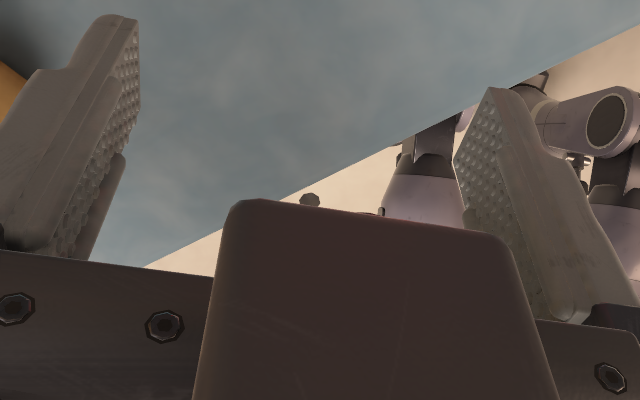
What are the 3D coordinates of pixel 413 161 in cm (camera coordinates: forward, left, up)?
(75.4, -12.9, 5.3)

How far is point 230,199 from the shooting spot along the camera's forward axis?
1.284 ft

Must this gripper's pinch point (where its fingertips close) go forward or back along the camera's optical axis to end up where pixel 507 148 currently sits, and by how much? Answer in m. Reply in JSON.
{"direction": "back", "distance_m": 0.023}

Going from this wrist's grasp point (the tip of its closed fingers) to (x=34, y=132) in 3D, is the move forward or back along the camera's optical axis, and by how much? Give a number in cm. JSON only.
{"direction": "back", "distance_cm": 5.4}

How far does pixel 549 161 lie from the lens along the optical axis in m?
0.129

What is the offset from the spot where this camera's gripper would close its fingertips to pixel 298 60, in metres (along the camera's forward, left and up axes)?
(0.159, 0.010, 0.051)

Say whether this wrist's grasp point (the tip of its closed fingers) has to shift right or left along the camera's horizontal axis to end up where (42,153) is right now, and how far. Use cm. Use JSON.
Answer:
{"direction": "left", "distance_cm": 4.7}

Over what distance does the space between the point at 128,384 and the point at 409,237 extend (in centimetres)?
3.6

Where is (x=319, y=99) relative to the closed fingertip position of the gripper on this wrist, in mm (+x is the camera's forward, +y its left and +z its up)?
(177, -2, 32)

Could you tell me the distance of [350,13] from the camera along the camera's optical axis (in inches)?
11.61

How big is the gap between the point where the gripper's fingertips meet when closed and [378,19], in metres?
0.161

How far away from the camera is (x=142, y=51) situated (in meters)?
0.311

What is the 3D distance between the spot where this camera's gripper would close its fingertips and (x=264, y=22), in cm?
16.1

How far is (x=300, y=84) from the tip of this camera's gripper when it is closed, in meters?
0.175

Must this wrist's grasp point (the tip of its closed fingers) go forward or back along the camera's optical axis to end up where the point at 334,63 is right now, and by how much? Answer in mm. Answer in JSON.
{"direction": "forward", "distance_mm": 160}

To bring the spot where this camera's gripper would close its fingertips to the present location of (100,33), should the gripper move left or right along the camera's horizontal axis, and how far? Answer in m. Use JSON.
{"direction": "left", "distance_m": 0.050}

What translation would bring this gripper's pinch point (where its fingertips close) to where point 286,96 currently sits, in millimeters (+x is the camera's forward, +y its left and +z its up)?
(176, 18, 33)

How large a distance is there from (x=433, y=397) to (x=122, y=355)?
3.8 centimetres

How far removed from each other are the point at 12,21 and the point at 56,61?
0.029m

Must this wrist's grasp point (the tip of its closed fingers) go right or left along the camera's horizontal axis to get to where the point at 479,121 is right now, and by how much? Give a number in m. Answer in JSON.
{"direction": "right", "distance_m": 0.047}
